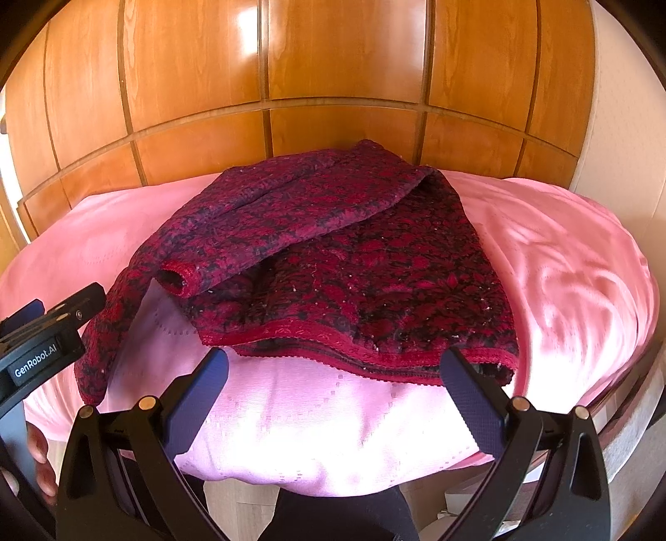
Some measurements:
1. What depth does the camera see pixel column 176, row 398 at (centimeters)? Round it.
7 centimeters
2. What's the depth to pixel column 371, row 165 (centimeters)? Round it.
37 centimeters
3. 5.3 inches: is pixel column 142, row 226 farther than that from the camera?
Yes
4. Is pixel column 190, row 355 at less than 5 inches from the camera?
No
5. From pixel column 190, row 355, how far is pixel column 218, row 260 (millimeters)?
90 millimeters
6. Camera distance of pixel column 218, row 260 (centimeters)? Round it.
18 centimeters
